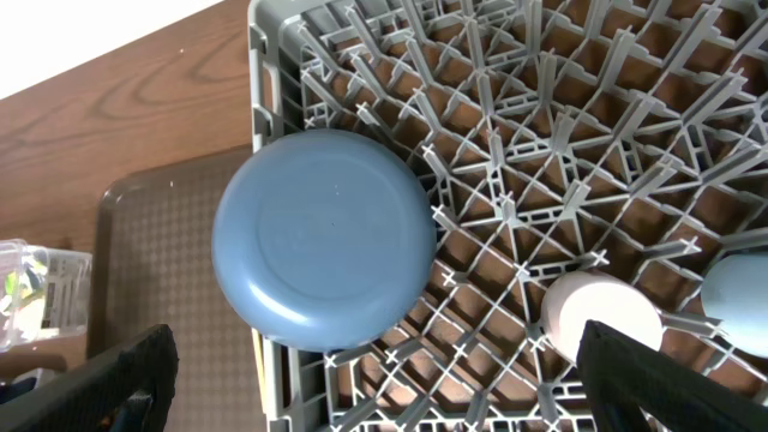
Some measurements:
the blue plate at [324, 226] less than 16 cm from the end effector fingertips no
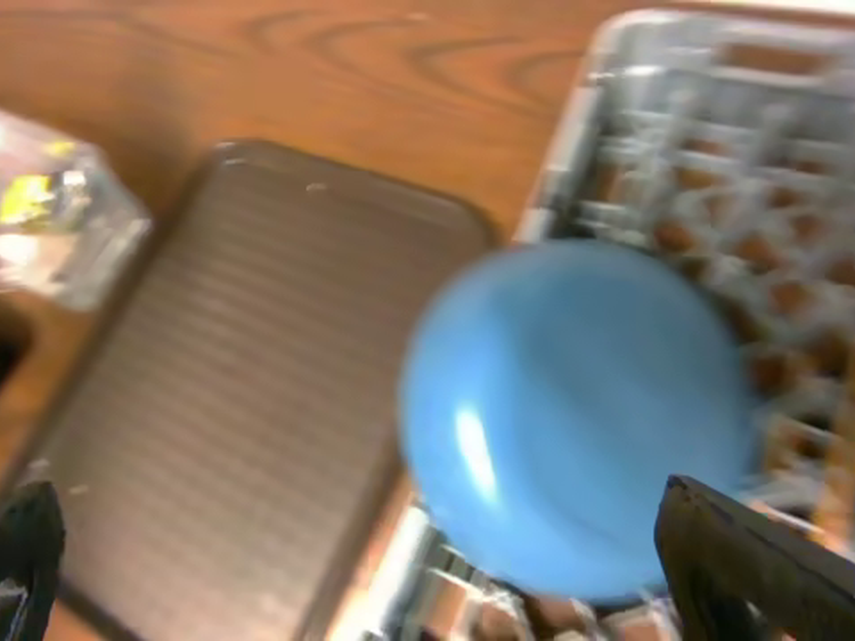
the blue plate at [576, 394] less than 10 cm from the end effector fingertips no
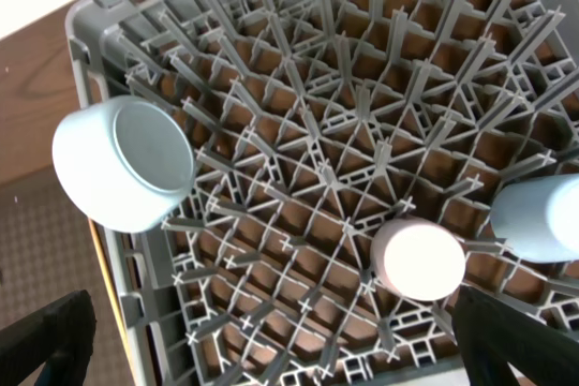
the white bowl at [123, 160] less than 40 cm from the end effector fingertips yes
